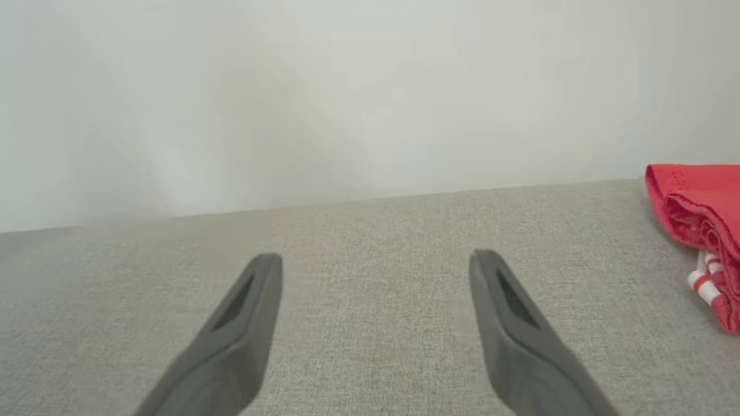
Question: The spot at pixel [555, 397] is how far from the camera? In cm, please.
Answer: Approximately 7.1 cm.

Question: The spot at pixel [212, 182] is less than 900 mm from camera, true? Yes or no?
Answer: Yes

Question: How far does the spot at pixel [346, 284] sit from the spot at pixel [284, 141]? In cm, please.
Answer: Around 32.5 cm, point to point.

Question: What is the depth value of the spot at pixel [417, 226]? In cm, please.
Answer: About 35.8 cm.

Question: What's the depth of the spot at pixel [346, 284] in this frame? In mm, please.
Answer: It's about 295 mm away.

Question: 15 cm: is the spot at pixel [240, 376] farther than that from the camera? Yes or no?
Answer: No

